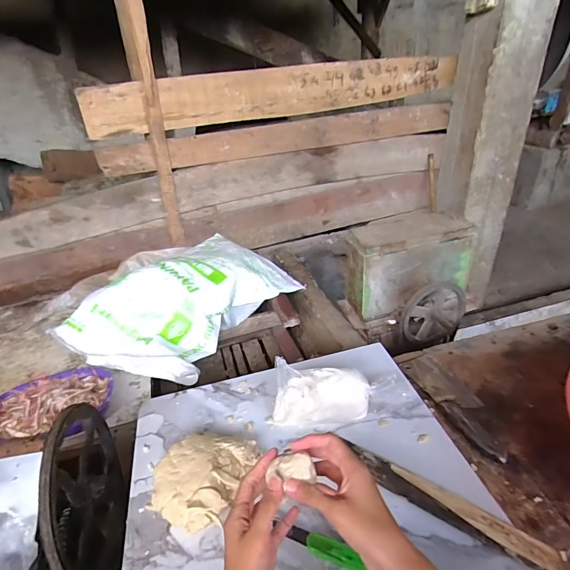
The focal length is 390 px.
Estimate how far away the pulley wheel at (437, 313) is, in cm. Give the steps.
Edges: (401, 311), (465, 311)
True span: about 18.2 cm
Span in pixels = 465 - 401 = 64 px
Distance = focal length * true span / span in pixels = 390 * 18.2 / 64 = 110.9 cm
